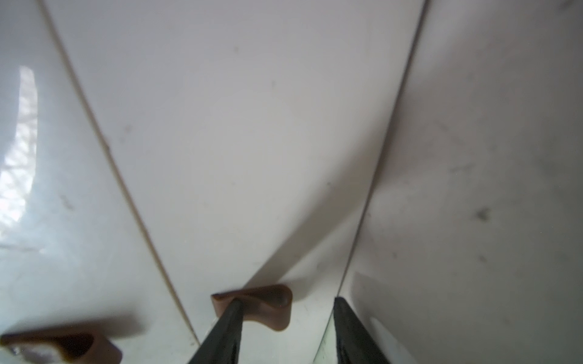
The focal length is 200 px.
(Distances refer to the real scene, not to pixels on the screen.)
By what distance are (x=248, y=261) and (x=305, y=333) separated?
70 mm

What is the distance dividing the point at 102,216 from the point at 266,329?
9.6cm

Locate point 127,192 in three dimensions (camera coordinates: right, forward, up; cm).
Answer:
(-4.7, 6.1, -0.1)

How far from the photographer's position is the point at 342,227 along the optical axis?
86mm

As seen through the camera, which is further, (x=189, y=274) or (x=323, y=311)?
(x=323, y=311)

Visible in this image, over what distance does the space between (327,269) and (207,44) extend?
0.092 m

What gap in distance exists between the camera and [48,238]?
6.4cm

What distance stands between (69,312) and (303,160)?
11.5 cm

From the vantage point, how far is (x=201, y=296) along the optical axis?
9.5 centimetres

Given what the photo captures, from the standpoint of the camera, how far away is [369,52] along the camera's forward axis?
0.052 meters

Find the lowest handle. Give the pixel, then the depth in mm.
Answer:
(271, 306), 93 mm

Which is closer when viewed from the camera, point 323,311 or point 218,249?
point 218,249

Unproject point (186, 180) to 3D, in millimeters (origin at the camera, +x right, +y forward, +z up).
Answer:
(-30, 62, 3)

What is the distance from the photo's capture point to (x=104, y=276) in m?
0.079

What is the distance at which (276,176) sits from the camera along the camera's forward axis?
0.221ft

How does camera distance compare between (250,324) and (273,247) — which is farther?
(250,324)

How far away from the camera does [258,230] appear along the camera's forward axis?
0.265ft

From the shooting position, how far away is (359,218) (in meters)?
0.085
